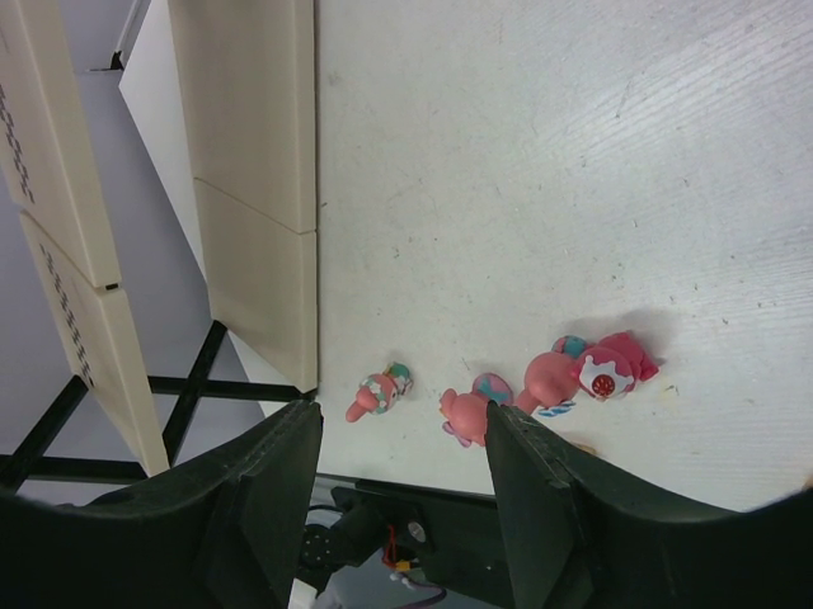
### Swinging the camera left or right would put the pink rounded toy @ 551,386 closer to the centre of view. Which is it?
right

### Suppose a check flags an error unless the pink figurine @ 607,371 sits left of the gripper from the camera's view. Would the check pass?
no

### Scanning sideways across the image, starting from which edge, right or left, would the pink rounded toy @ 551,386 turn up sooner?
right

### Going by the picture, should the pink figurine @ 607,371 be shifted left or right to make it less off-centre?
left

